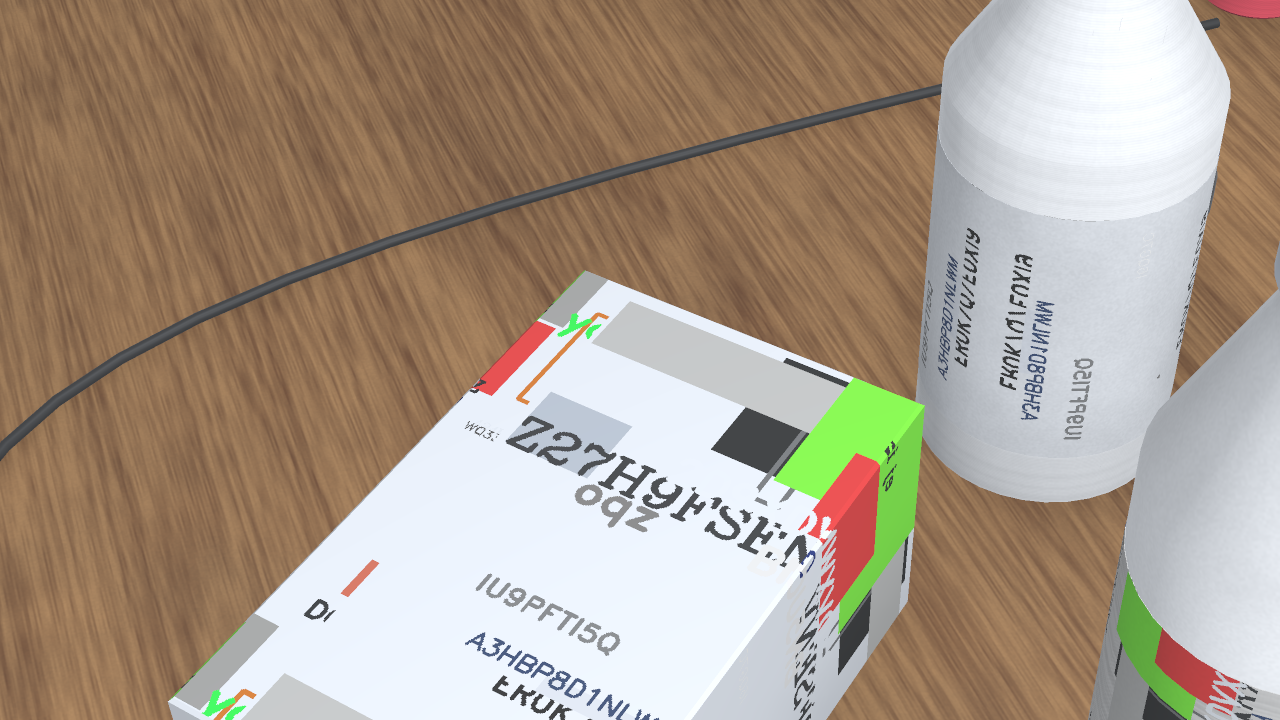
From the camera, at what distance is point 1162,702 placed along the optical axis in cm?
33.3

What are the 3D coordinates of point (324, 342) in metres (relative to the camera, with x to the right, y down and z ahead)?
(-0.081, -0.004, 0.535)

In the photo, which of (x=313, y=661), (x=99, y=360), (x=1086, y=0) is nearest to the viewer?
(x=313, y=661)

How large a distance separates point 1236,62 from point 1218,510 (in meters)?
0.34

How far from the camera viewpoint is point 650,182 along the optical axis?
1.897 feet

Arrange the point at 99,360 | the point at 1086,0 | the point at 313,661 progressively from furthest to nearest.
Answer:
1. the point at 99,360
2. the point at 1086,0
3. the point at 313,661

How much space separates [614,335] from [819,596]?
2.87 inches

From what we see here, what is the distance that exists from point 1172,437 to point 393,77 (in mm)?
351

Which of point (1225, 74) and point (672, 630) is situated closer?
point (672, 630)

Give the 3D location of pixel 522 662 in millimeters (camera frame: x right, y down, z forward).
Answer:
(-21, 55, 378)

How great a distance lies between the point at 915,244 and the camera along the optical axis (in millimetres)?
556

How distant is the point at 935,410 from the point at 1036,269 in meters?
0.06

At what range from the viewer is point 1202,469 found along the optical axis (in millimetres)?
309

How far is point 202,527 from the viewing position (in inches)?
19.30

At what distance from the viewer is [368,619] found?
38.7 cm

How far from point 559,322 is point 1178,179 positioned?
131 mm

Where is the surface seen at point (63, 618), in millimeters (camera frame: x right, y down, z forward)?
(-130, 58, 471)

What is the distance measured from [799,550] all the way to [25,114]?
1.045 ft

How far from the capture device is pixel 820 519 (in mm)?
401

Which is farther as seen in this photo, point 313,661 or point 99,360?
point 99,360

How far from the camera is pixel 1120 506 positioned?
48.6 centimetres

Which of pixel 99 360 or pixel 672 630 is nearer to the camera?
pixel 672 630

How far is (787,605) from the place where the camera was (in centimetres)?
39.3
